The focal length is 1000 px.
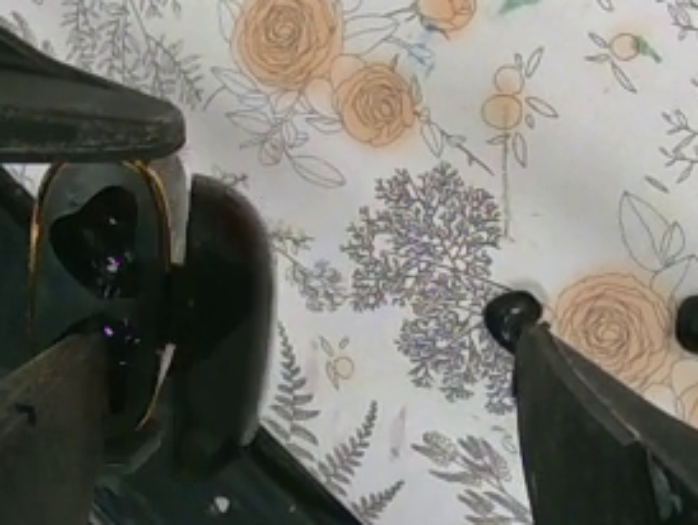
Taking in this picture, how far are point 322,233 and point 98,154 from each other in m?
0.197

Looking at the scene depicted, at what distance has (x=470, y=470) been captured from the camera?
0.335 meters

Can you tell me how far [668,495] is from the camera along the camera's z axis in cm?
8.8

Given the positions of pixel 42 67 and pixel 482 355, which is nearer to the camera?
pixel 42 67

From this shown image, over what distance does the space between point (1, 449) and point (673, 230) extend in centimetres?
24.5

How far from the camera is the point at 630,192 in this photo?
0.308 m

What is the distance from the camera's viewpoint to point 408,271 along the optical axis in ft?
1.101

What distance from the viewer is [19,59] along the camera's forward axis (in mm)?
165

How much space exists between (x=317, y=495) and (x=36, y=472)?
0.841 feet

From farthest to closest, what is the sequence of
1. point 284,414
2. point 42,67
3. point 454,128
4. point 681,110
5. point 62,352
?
1. point 284,414
2. point 454,128
3. point 681,110
4. point 42,67
5. point 62,352

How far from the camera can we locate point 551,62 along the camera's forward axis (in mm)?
312

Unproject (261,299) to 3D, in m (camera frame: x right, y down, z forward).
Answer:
(-0.015, 0.006, 0.165)

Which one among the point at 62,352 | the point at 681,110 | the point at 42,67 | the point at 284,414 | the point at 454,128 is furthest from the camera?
the point at 284,414

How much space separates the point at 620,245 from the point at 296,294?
0.111 meters

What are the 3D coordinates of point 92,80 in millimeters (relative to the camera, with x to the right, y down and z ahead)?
(-42, -30, 164)

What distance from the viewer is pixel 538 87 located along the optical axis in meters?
0.314

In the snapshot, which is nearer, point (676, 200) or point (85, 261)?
point (85, 261)

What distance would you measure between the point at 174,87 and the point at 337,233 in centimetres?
8.2

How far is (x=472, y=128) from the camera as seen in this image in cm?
32.3

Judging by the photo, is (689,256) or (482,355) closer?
(689,256)

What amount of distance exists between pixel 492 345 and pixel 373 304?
0.140 ft

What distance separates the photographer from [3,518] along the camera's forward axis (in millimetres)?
102

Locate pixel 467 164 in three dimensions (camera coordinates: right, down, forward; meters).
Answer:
(0.038, -0.032, 0.324)
